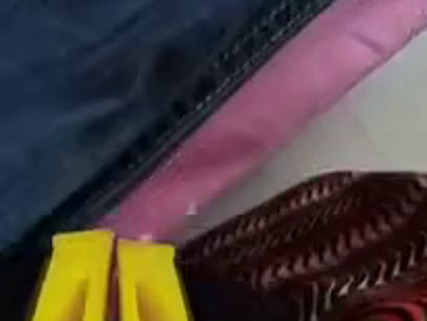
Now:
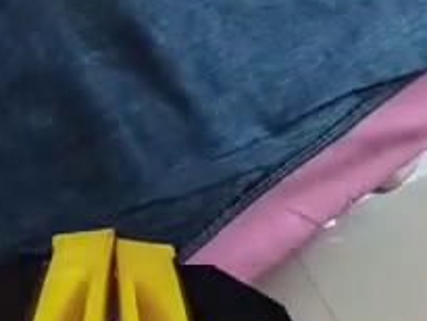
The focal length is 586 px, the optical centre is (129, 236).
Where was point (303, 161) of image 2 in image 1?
out of view
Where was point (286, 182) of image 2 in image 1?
[342, 1]
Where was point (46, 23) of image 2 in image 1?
out of view
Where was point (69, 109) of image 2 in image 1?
out of view
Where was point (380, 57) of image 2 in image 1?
out of view
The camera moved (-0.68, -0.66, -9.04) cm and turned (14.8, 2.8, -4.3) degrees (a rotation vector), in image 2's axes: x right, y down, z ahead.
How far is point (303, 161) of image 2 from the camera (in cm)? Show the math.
In image 1: out of view, so can't triangulate
Depth ≈ 36.4 cm
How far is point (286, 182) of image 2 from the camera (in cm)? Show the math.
In image 1: (342, 1)
Lens distortion: too large to triangulate
Depth ≈ 37.1 cm
